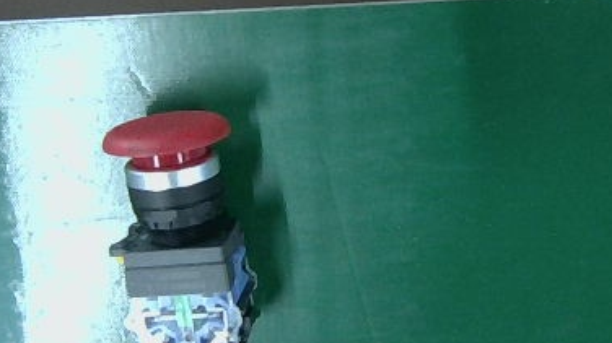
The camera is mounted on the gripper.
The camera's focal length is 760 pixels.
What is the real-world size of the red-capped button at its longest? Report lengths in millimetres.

37 millimeters

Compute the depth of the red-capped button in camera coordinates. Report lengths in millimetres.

232 millimeters

